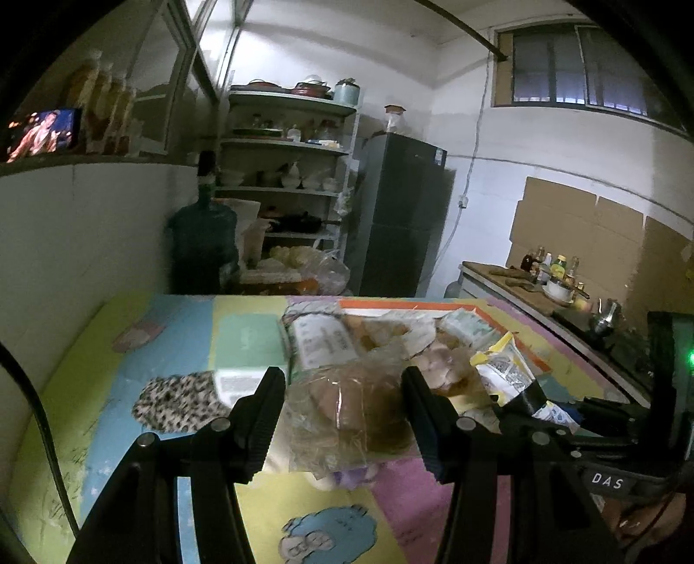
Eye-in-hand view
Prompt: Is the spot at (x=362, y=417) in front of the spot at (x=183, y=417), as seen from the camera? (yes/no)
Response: yes

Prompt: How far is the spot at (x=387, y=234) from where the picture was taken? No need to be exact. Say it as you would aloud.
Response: two hundred one centimetres

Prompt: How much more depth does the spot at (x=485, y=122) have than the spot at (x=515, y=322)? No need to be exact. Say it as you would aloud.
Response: one hundred one centimetres

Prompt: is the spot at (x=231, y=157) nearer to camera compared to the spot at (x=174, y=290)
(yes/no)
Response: no

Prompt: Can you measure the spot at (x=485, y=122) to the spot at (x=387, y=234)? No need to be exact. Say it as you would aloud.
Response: one hundred thirty centimetres

